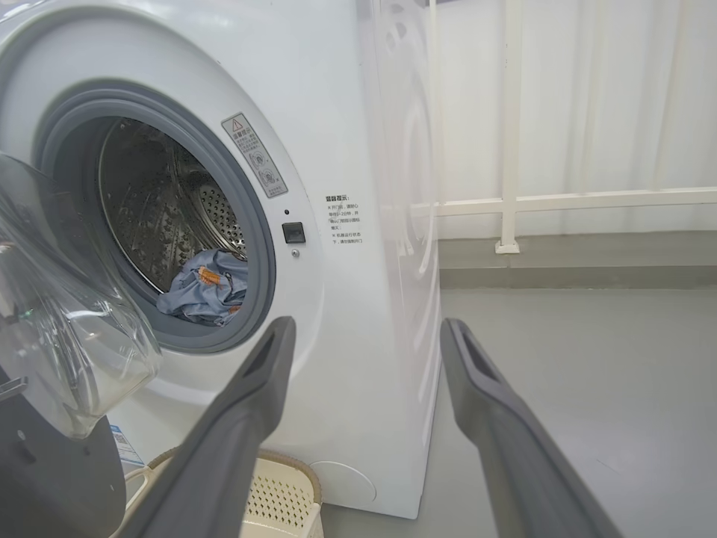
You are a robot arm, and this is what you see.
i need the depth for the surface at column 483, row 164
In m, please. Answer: 1.205 metres
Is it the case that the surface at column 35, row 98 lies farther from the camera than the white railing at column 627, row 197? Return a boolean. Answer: false
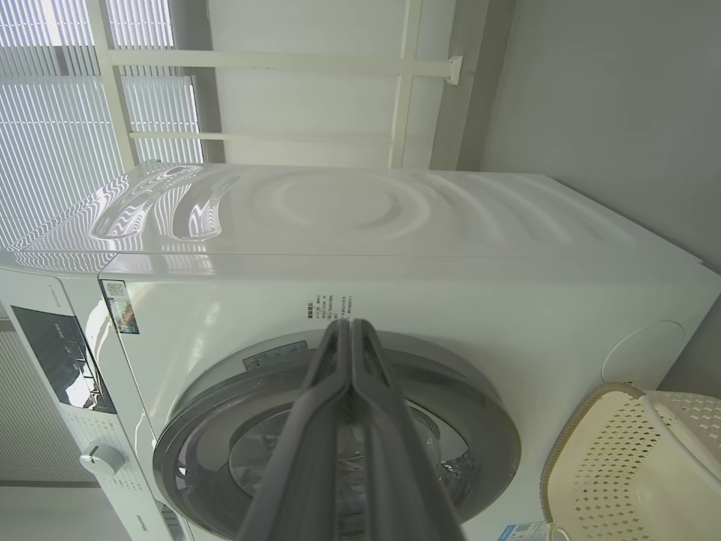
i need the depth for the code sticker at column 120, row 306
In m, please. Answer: 0.366 metres
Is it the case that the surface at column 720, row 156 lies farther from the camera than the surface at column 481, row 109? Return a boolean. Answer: false
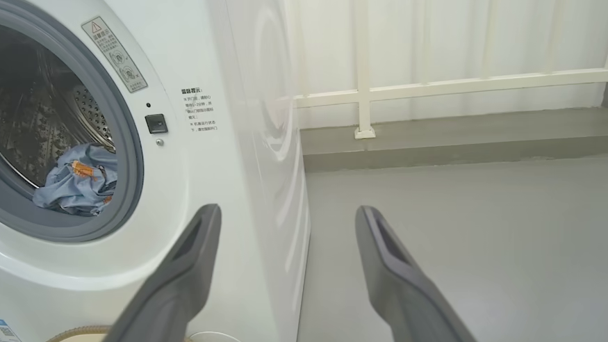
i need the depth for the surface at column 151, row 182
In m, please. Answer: 0.419 metres
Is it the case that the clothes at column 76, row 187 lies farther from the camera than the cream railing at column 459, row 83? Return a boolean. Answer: false
